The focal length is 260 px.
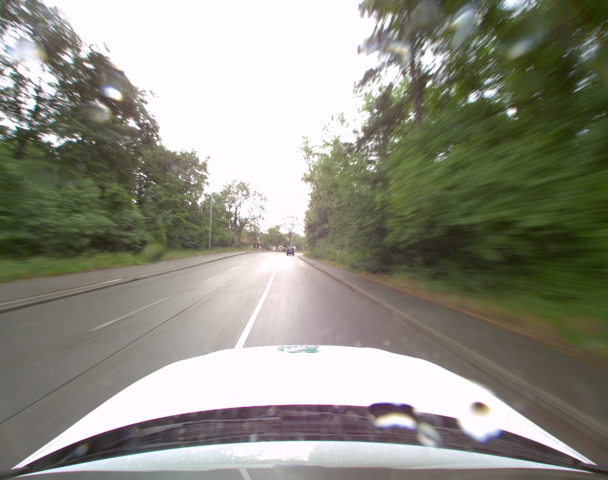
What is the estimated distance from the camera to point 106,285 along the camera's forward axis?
9.24 meters

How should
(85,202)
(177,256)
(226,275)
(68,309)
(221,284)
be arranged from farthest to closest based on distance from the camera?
(177,256) > (85,202) > (226,275) > (221,284) > (68,309)

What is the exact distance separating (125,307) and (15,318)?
1.96 meters

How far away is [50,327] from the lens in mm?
4772

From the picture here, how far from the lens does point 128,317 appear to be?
548 centimetres

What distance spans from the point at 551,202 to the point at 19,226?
17951mm

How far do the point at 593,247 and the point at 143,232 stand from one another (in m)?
23.1

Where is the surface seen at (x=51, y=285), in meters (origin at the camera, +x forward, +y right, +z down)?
(8.52, -8.70, 1.54)

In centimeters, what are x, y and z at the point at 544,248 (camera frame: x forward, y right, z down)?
(524, 468, 18)

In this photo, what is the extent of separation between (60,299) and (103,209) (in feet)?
49.5

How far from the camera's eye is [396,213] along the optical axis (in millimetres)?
7896

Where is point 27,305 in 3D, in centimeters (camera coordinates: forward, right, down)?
(622, -698, 164)

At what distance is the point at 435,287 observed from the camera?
7.53 meters

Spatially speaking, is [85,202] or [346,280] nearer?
[346,280]

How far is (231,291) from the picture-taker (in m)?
8.81

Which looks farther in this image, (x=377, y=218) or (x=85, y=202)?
(x=85, y=202)

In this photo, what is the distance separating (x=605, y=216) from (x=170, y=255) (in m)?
24.3

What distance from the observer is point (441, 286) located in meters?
7.22

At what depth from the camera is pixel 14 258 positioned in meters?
10.7

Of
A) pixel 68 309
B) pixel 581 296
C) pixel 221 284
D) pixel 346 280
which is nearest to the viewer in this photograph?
pixel 581 296

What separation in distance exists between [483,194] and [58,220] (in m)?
17.6

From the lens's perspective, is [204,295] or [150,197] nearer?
[204,295]

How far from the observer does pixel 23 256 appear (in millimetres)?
11279
